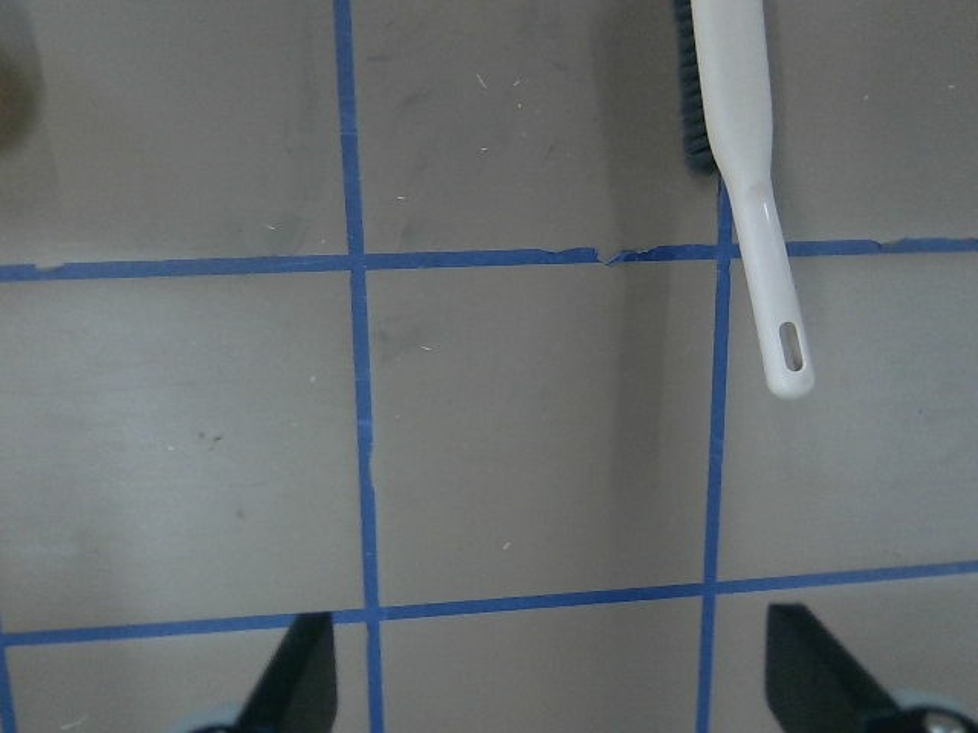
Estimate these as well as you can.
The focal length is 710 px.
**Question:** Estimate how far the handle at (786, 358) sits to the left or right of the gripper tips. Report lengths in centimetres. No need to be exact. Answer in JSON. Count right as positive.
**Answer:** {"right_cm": 15}

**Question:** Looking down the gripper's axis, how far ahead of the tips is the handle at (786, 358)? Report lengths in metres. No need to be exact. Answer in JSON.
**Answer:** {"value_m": 0.25}

